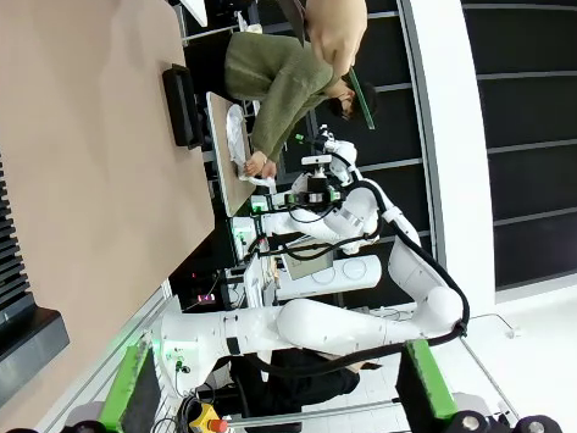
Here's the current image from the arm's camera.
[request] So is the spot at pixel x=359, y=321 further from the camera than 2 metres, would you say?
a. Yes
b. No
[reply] b
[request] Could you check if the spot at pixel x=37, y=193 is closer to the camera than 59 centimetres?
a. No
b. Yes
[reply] b
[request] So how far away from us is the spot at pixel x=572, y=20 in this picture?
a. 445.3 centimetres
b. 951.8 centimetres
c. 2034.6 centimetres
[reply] a
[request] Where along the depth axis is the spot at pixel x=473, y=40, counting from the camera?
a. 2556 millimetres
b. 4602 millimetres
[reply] b
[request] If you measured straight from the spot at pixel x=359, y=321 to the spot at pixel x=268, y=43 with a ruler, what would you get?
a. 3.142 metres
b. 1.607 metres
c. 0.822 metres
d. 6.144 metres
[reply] b
